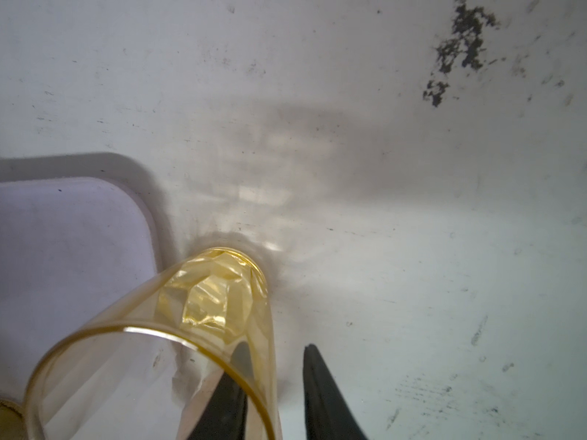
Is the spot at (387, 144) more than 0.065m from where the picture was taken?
yes
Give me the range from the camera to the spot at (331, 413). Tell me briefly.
0.064m or so.
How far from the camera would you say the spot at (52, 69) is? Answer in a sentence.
It's about 0.131m away.
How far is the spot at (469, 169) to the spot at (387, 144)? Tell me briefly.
Roughly 0.049m in a straight line.
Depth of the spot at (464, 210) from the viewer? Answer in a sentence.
It's about 0.153m away.
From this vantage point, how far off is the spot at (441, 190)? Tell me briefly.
Looks like 0.150m.
